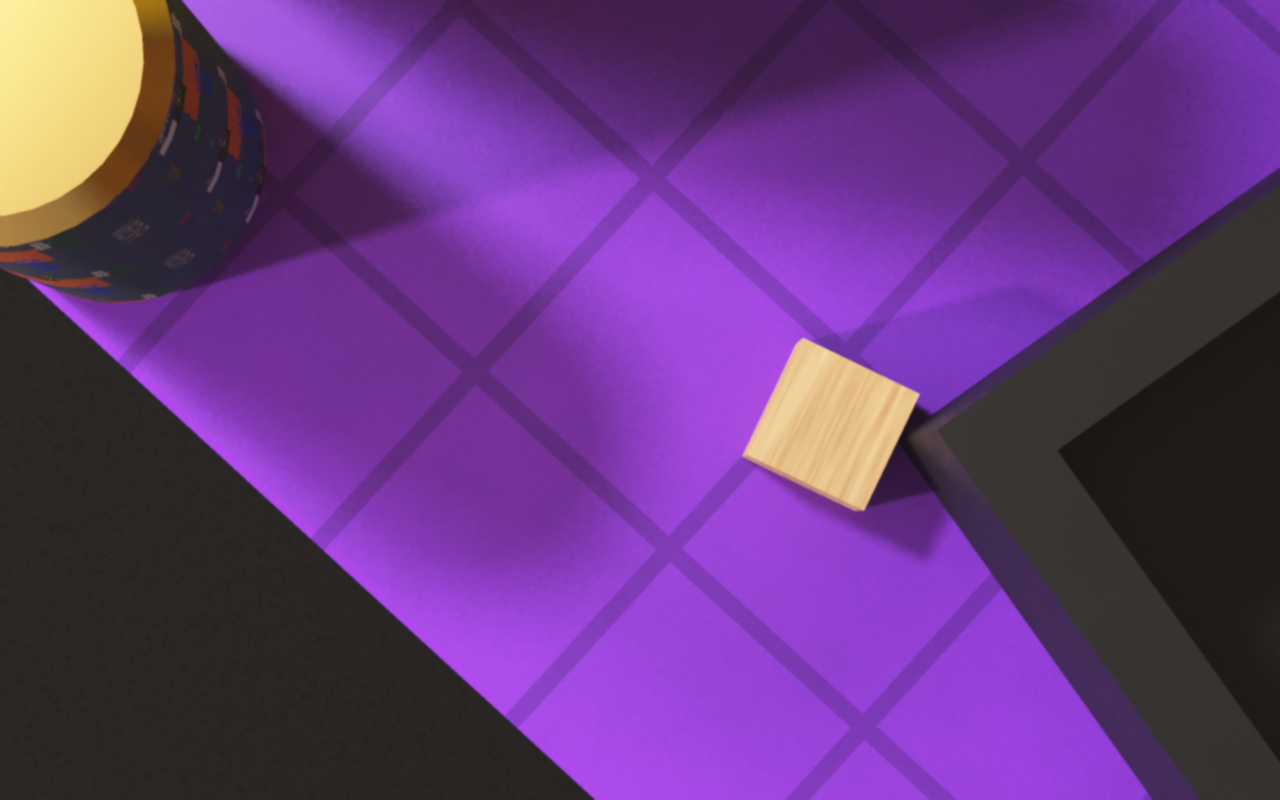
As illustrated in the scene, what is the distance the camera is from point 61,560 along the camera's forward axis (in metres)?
1.375

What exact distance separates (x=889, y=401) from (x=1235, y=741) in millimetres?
91

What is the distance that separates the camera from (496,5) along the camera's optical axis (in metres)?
0.609

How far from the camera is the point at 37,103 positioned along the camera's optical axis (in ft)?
1.554

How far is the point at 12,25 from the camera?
18.66 inches

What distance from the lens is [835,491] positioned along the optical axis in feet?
1.917

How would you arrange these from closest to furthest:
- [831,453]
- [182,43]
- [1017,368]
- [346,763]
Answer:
1. [182,43]
2. [1017,368]
3. [831,453]
4. [346,763]

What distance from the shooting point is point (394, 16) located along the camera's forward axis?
1.998 ft

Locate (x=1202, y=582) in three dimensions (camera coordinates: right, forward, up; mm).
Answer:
(101, 604, -33)

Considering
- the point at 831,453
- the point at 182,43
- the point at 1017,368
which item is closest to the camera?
the point at 182,43

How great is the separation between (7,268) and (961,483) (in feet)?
0.516

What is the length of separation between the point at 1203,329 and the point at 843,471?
78mm

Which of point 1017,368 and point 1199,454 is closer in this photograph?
point 1017,368

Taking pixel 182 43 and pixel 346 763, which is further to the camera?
pixel 346 763

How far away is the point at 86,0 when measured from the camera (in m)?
0.474

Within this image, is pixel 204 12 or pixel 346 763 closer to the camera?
pixel 204 12

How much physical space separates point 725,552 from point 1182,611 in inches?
3.25

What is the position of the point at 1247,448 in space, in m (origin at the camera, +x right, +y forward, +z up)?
(0.109, 0.605, -0.009)

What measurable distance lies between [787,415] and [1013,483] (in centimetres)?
6.3

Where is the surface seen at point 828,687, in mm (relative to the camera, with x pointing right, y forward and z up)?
(34, 606, -52)

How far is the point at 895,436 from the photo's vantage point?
0.585 meters

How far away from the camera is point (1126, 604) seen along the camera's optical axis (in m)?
0.532

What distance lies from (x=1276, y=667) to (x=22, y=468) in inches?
33.67
